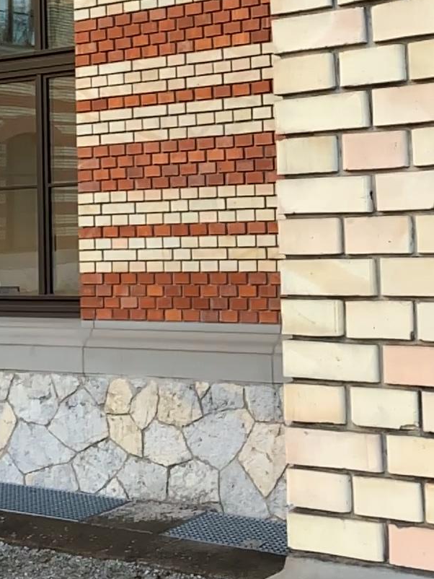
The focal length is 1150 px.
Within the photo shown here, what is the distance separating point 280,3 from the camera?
6.31 feet

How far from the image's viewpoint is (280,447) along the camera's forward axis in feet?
6.56

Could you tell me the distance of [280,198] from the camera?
1.96m

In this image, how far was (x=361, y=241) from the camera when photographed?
1861mm

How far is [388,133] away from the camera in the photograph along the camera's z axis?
182 cm

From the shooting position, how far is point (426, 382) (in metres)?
1.81

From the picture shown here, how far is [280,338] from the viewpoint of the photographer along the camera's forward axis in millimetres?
1976
